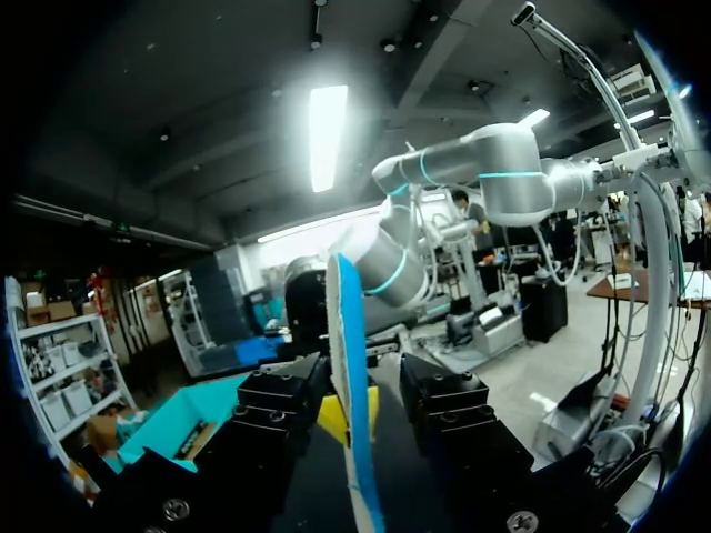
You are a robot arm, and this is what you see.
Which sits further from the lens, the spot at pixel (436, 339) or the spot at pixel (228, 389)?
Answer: The spot at pixel (436, 339)
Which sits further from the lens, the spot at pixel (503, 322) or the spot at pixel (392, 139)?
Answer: The spot at pixel (392, 139)
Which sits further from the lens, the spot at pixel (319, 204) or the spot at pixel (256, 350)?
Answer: The spot at pixel (319, 204)
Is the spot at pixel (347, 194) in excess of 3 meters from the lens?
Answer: Yes
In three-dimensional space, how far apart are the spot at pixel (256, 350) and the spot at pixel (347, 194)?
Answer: 4.7 meters
